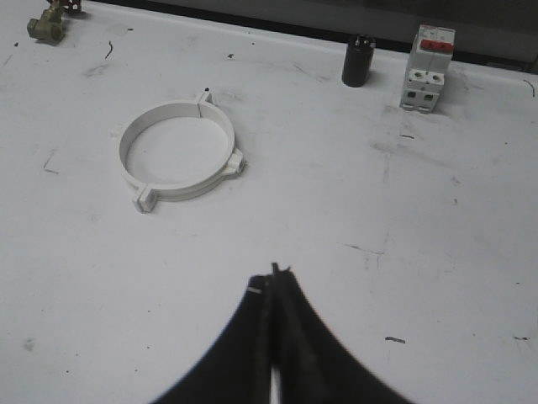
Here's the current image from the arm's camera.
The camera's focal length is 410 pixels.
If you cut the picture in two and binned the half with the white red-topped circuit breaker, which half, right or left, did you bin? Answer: right
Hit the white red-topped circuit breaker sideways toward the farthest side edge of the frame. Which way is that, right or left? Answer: left
